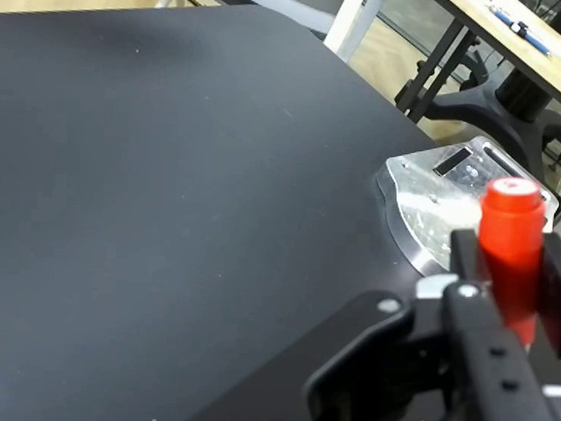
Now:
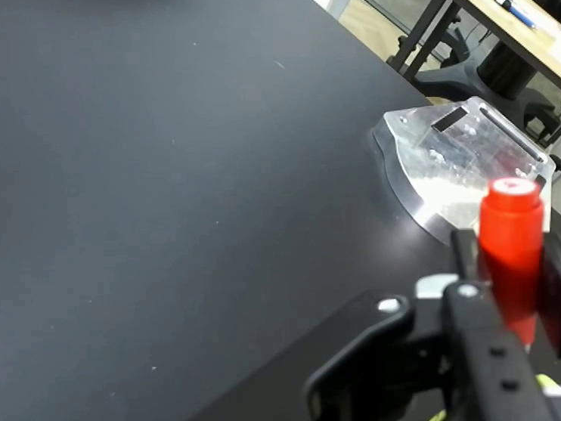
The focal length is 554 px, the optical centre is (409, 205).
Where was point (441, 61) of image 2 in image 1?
[460, 83]
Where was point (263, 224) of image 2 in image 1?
[263, 275]
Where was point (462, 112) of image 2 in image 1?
[465, 154]
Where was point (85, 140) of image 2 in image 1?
[100, 199]
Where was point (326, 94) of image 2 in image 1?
[331, 141]
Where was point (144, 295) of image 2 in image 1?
[147, 348]
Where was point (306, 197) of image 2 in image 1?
[306, 246]
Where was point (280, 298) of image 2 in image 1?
[275, 349]
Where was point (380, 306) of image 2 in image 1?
on the gripper
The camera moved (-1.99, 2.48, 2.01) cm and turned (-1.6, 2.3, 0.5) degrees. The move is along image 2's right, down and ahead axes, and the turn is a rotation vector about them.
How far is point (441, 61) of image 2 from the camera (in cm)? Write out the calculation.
Match in image 1: (460, 83)
Lens distortion: small
Corrected for the turn = (460, 83) rotated by (1.6, -2.3, -0.5) degrees = (437, 67)
Parallax in y = 67 - 61 = 6 px, too small to triangulate
Depth by eye ≈ 301.4 cm
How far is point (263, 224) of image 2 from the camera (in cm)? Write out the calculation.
Match in image 1: (263, 275)
Lens distortion: small
Corrected for the turn = (263, 275) rotated by (1.6, -2.3, -0.5) degrees = (240, 261)
Parallax in y = 261 - 224 = 37 px
Pixels from centre = 261 - 205 = 56 px
Depth = (focal length * move down - pixels from centre * move ahead) / parallax = (554 * 2.48 - 56 * 2.01) / 37 = (1373.92 - 112.56) / 37 = 1261.36 / 37 = 34.1 cm
